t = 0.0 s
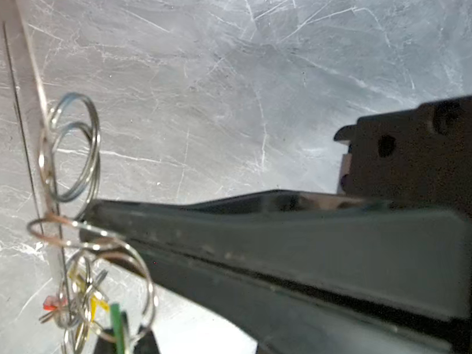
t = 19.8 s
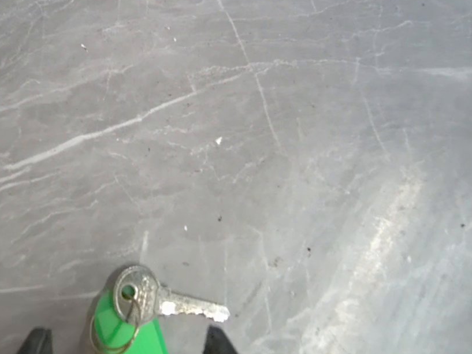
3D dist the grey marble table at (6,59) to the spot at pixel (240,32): 0.105 m.
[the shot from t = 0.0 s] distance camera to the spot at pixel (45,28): 0.374 m.
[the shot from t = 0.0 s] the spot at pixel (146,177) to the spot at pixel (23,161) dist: 0.130 m.
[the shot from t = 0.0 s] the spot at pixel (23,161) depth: 0.352 m.
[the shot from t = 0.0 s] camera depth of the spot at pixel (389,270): 0.094 m.
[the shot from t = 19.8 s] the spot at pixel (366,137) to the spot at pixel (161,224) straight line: 0.093 m.
